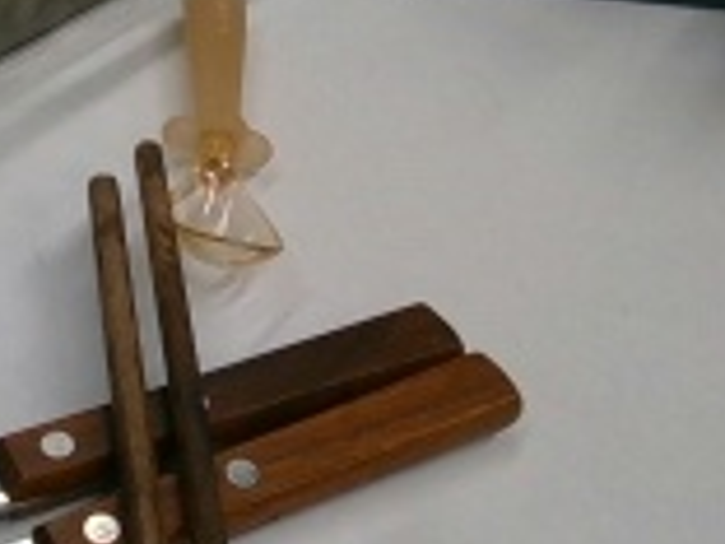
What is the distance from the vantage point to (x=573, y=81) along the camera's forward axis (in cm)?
33.2

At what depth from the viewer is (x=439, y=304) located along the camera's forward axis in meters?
0.24

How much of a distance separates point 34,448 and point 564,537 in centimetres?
10.0

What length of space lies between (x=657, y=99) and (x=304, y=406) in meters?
0.19

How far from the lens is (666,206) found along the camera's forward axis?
29.2 cm

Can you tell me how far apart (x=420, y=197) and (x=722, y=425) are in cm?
8.8

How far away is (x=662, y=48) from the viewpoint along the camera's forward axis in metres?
0.36

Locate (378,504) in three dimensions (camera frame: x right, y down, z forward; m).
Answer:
(0.003, 0.043, 0.190)

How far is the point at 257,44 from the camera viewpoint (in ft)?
1.01

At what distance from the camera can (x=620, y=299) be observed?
0.26 m

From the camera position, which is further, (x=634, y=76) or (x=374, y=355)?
(x=634, y=76)

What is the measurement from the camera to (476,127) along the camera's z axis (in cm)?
30.0

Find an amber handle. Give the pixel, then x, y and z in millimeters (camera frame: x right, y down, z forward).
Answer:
(220, 109), at (-37, -41, 259)

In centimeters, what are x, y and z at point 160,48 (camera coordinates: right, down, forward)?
(-5.9, -6.4, 29.2)

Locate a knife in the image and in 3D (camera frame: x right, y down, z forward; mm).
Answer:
[257,485], at (-18, 37, 173)

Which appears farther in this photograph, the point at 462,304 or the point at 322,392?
the point at 462,304

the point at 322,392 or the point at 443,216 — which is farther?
the point at 443,216

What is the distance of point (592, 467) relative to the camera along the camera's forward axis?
0.21 metres

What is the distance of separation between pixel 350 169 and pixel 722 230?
9.8 cm
